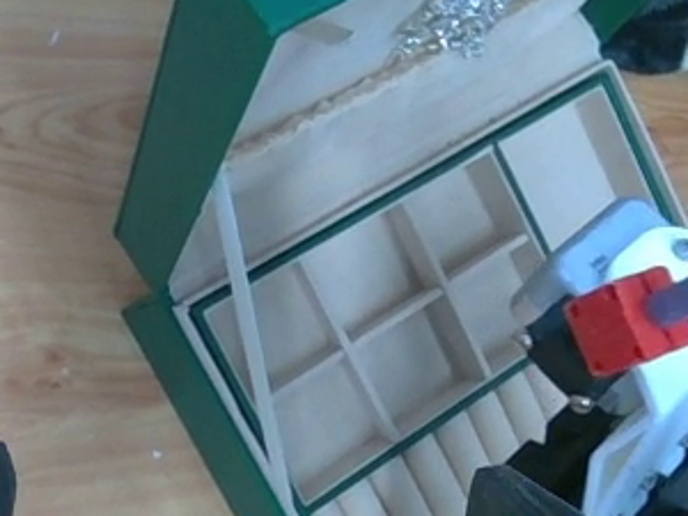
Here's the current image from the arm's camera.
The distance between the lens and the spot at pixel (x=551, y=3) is 40cm.
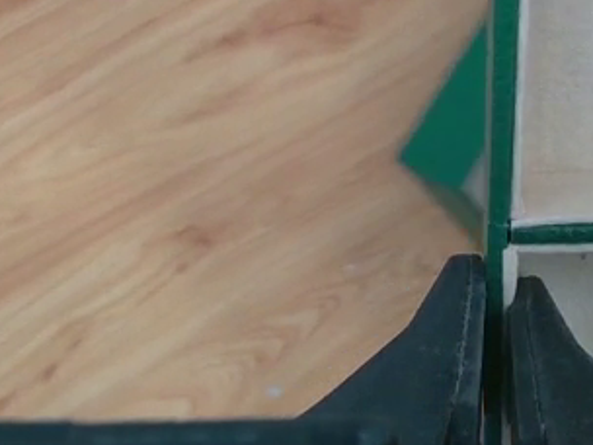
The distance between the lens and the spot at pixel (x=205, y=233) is 54cm.
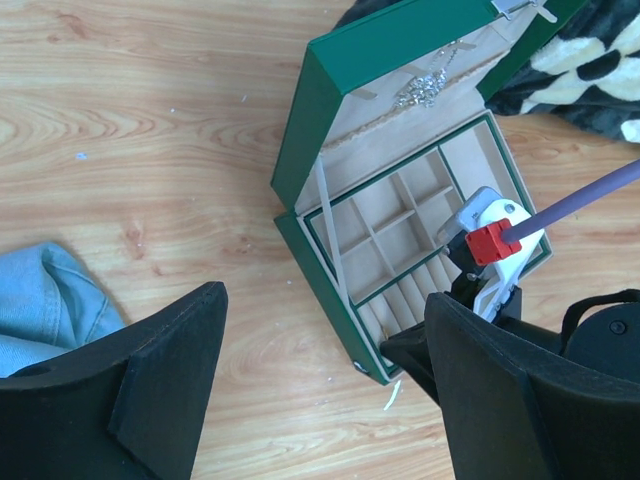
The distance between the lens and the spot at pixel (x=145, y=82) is 37cm.
